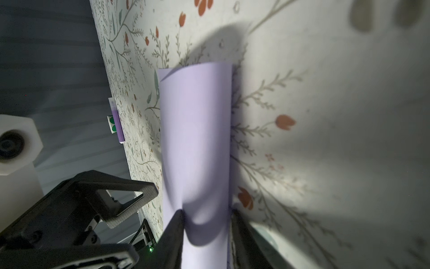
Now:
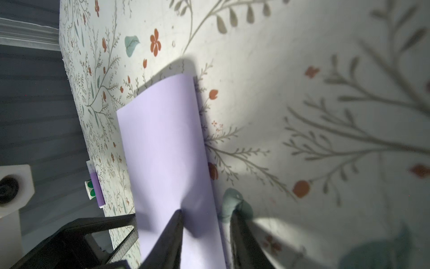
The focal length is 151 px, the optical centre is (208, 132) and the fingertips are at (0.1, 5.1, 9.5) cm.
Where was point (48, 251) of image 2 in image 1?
[64, 200]
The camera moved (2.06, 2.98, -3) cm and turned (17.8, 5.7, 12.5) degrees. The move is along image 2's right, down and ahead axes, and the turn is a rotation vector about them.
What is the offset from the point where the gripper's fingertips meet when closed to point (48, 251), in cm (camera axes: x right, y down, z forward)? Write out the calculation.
Same point in image 1: (64, 200)
Lens distortion: small
Without the rotation = (64, 200) rotated by (-17.8, -5.7, -12.5) degrees = (14, 333)
Parallax in y = 333 - 251 = 82 px
Pixels from centre = 333 - 132 = 201 px
Depth = (focal length · move down - pixels from centre · move ahead) / parallax = (151 · 2.98 - 201 · (-3)) / 82 = (449.98 - (-603)) / 82 = 1052.98 / 82 = 12.8 cm
Right of the camera ≈ -13.6 cm
Down from the camera ≈ 9.5 cm
From the fingertips = (right, down, depth) - fingertips = (-13.6, 9.5, 12.8) - (0.1, 5.1, 9.5) = (-13.7, 4.4, 3.3) cm
If I closed now, would that point be between the fingertips? no
